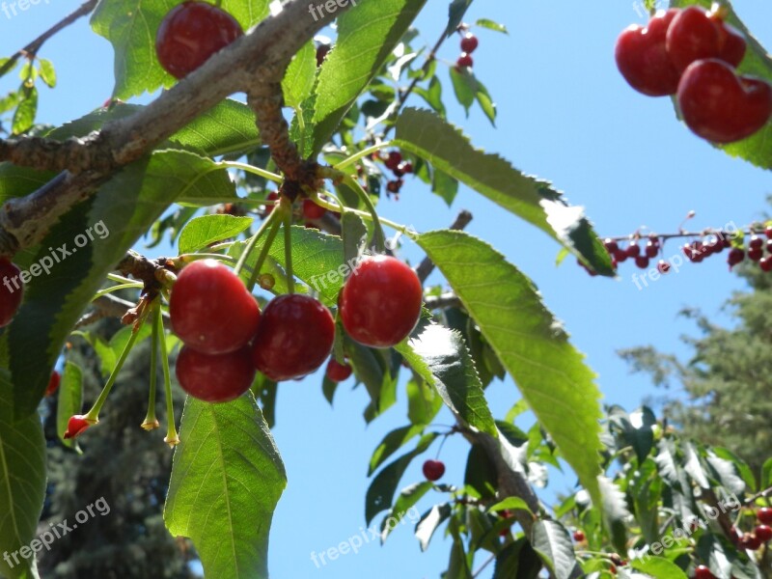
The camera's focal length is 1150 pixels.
Prompt: What distance is the red cherry near (212,309) from the camera at?
Response: approx. 241 mm

Prompt: which of the green leaf near (527,346) and the cherry stem near (167,384) does the camera see from farther away
Response: the cherry stem

Prompt: If I'm looking through this camera, how far away is the ripe cherry cluster near (281,325)?
Response: approx. 251 mm

Prompt: From where the camera is, is pixel (236,477) the more distant one compared to pixel (280,35)? Reply YES or NO.
Response: YES

Prompt: Guess how far pixel (191,494) is from the lens.
Response: approx. 328 mm

